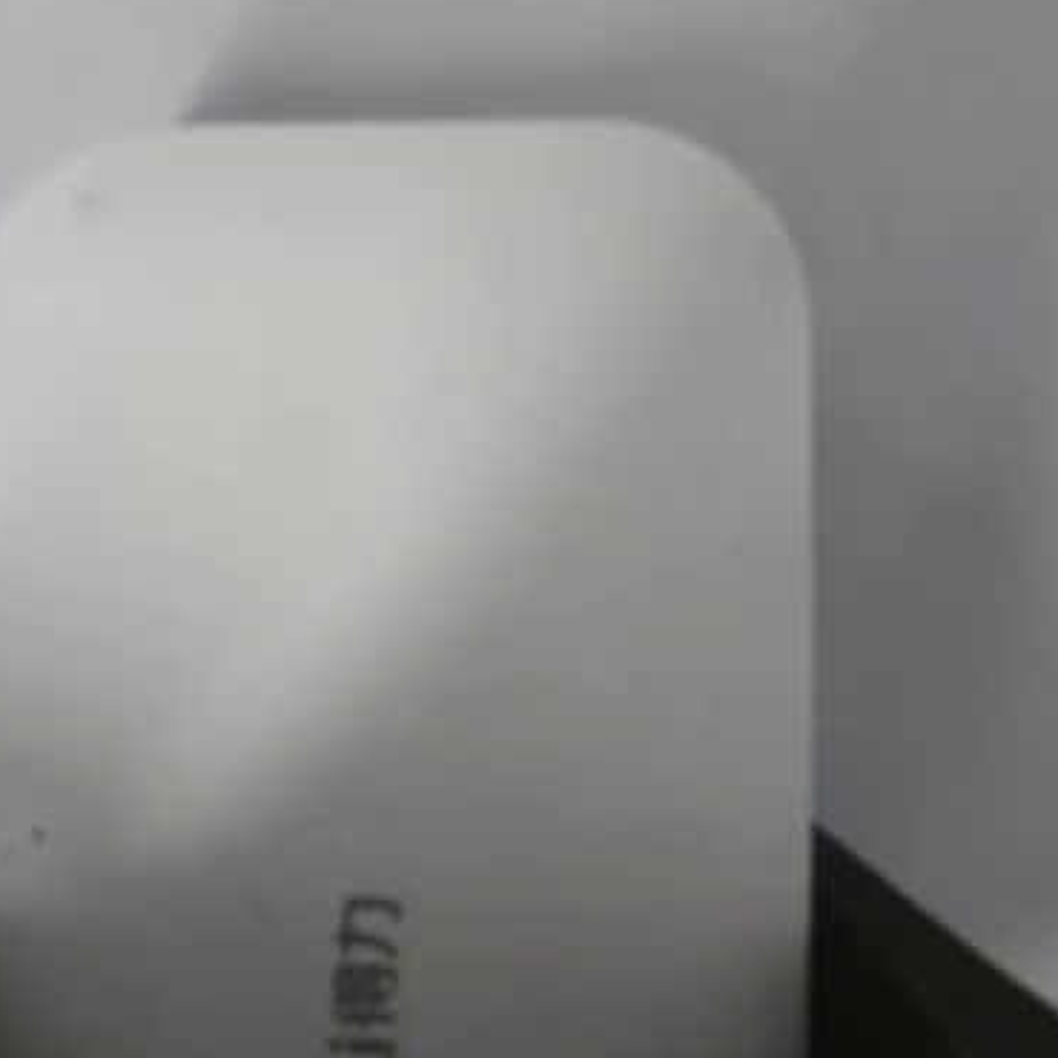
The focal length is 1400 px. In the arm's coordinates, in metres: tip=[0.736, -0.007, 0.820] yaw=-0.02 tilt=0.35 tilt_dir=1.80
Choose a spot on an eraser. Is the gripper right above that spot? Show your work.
Eraser: pixel (377, 703)
Where the gripper would land: (368, 913)
Error right in the image ~ 0.003 m
Error up in the image ~ 0.021 m
Image right, in the arm's axes = (cos(yaw), sin(yaw)) = (cos(-0.02), sin(-0.02)) = (1.000, -0.020)
Image up, in the arm's axes = (-sin(yaw), cos(yaw)) = (0.020, 1.000)
Move = error right * image right + error up * image up = 0.003 * (1.000, -0.020) + 0.021 * (0.020, 1.000) = (0.003, 0.021) m
Target = tip + move = (0.736, -0.007) + (0.003, 0.021) = (0.739, 0.014) m
Length of the move = sqrt(0.003**2 + 0.021**2) = 0.021 m
Lined up (within 0.02 m)? 0.021 >= 0.02, so no
